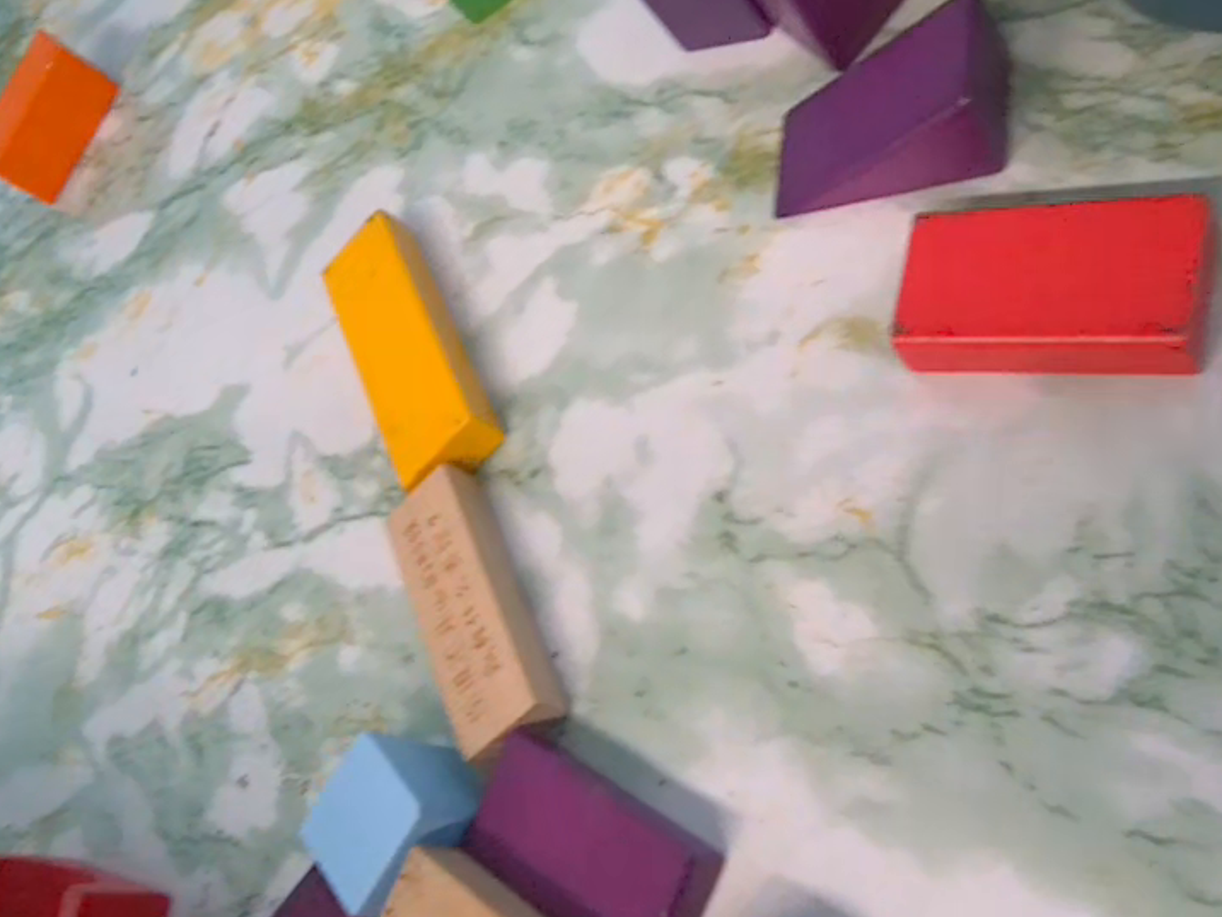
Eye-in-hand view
**Question:** The red block at [1035, 286]: how wide, in m? No need to be exact. Reply in plain English.
**Answer:** The true width of the red block at [1035, 286] is 0.03 m.

**Question:** wondering how long the red block at [1035, 286] is
Report lengths in m. No need to be exact. Reply in plain English.
**Answer:** The actual length of the red block at [1035, 286] is close to 0.06 m.

**Question:** What distance is there between the blue cube at [398, 798] and the red block at [1035, 286], in m? No need to be exact. Reply in plain English.
**Answer:** The vector from the blue cube at [398, 798] to the red block at [1035, 286] has a length of 0.17 m.

**Question:** What's the depth to the red block at [1035, 286], in m? No need to be exact. Reply in plain English.
**Answer:** The camera is separated from the red block at [1035, 286] by 0.23 m.

**Question:** If I'm looking through this camera, how far away is the blue cube, in m? No need to be exact. Reply in plain English.
**Answer:** In this image, the depth of the blue cube is roughly 0.26 m.

